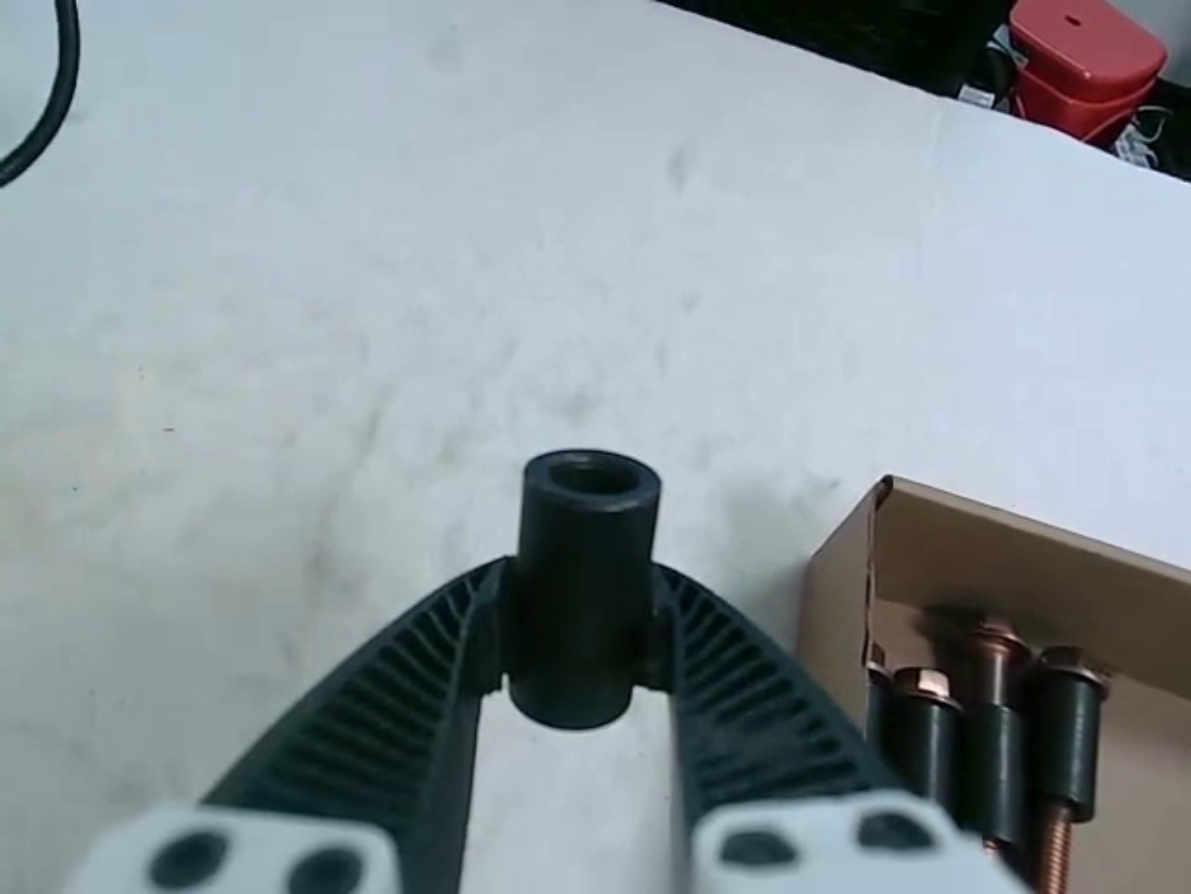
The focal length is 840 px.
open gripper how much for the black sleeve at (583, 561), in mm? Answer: About 24 mm.
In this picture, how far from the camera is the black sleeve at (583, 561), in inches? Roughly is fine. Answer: About 5 in.
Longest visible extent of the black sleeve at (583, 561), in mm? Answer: About 43 mm.
